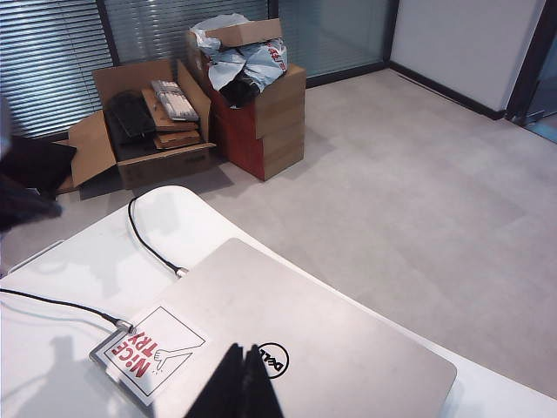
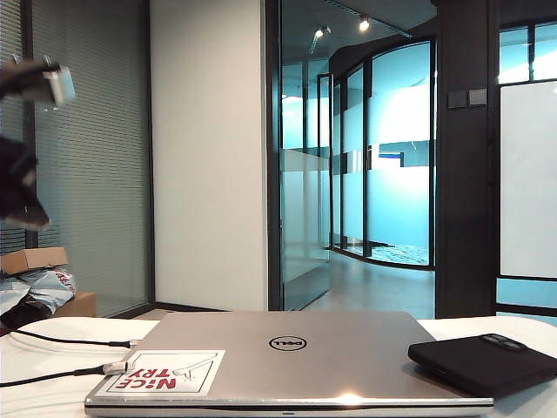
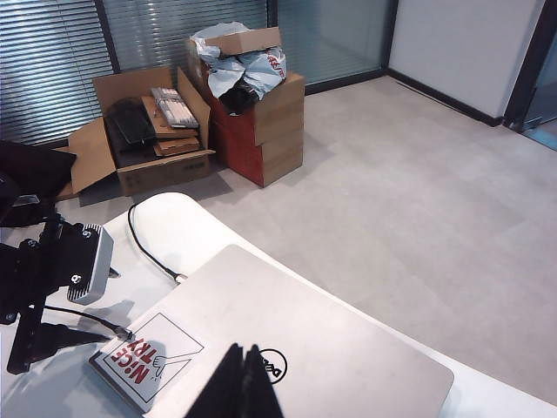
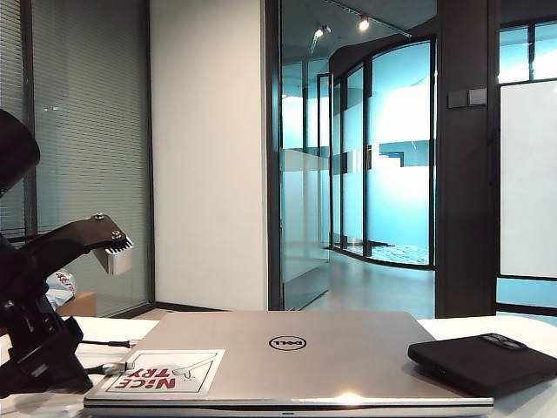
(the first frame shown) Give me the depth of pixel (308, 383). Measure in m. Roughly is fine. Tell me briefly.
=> Roughly 0.4 m from the viewpoint.
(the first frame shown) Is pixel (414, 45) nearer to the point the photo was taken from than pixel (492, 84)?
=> Nope
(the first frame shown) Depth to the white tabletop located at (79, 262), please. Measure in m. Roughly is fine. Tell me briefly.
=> Maybe 0.6 m.
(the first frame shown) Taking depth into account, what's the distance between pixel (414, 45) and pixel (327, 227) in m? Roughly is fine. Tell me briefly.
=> It's about 1.7 m.
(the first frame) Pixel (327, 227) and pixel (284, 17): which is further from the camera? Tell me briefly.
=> pixel (284, 17)
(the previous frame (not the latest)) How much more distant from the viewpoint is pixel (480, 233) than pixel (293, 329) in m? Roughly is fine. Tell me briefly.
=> Around 1.2 m, I think.
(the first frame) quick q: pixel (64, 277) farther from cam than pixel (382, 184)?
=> Nope
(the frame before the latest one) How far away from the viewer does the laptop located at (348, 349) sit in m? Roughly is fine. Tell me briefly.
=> The depth is 0.4 m.
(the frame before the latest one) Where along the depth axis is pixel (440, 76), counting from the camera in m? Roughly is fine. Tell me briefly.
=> About 2.6 m from the camera.
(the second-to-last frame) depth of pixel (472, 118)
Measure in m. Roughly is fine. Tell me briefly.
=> Close to 2.4 m.
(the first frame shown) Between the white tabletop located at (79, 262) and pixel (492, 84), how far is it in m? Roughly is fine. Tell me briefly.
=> Roughly 2.4 m.
